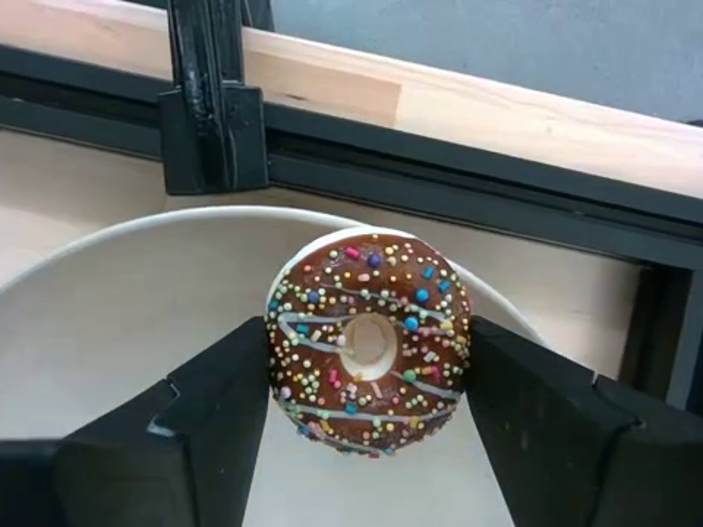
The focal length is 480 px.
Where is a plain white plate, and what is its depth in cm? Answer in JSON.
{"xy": [73, 337], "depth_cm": 12.4}
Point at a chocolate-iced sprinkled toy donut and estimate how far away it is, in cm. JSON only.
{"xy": [369, 306], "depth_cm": 9.7}
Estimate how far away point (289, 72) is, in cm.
14.2
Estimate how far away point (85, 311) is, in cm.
12.1
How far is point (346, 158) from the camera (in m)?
0.128
